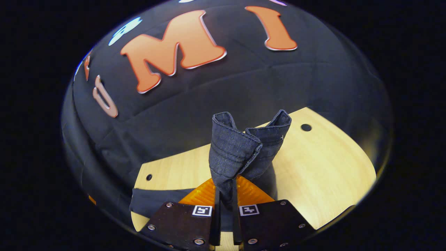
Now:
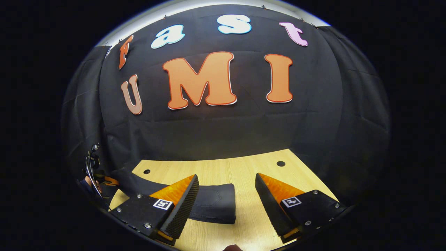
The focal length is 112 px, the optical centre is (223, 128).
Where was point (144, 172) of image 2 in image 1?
[147, 178]
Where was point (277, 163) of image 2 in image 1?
[301, 127]
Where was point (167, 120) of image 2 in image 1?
[145, 108]
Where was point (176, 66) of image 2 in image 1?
[134, 44]
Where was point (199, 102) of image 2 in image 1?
[174, 70]
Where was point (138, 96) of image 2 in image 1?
[108, 96]
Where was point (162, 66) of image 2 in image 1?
[120, 51]
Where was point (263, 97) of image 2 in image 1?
[261, 45]
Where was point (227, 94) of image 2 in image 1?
[210, 48]
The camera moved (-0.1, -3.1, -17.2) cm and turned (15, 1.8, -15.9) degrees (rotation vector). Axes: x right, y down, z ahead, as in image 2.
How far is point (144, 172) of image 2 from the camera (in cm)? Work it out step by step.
Match in image 1: (147, 178)
Lens distortion: too large to triangulate
Estimated depth: about 55.0 cm
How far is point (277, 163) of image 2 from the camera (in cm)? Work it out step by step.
Match in image 1: (301, 127)
Lens distortion: too large to triangulate
Estimated depth: about 59.6 cm
